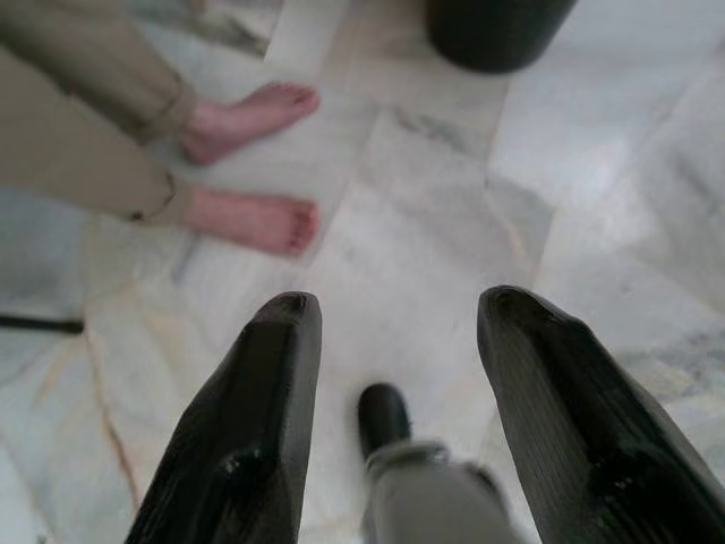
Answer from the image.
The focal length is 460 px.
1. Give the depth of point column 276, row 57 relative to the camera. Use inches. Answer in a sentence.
The range from the camera to point column 276, row 57 is 32.9 in.
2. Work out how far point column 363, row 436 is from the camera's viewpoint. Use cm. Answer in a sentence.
In this image, the depth of point column 363, row 436 is roughly 60.5 cm.
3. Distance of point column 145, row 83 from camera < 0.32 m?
No.
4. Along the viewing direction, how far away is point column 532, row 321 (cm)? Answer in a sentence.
Point column 532, row 321 has a depth from the camera of 7.7 cm.
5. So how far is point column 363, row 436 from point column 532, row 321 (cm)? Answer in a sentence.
The vector from point column 363, row 436 to point column 532, row 321 has a length of 56.9 cm.
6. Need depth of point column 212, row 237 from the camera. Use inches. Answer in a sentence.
Point column 212, row 237 has a depth from the camera of 28.4 in.
